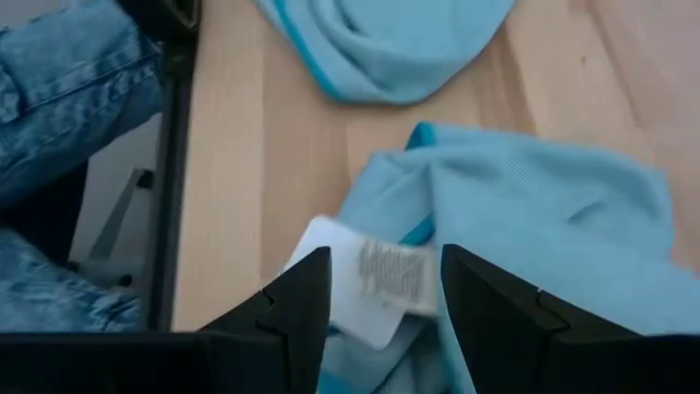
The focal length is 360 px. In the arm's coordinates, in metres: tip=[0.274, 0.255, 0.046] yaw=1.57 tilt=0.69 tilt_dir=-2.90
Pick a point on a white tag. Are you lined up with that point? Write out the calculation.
White tag: pixel (376, 287)
Going straight down, the gripper lands at: (392, 268)
Gap right in the image ≈ -0.006 m
Gap up in the image ≈ -0.007 m
Image right, in the arm's axes = (cos(yaw), sin(yaw)) = (cos(1.57), sin(1.57)) = (0.001, 1.000)
Image up, in the arm's axes = (-sin(yaw), cos(yaw)) = (-1.000, 0.001)
Move = gap right · image right + gap up · image up = -0.006 · (0.001, 1.000) + (-0.007) · (-1.000, 0.001) = (0.007, -0.006) m
Goal = tip + move = (0.274, 0.255) + (0.007, -0.006) = (0.281, 0.249) m
Distance to move = √(0.007² + (-0.006)²) = 0.009 m
Lined up (within 0.02 m)? 0.009 < 0.02, so yes
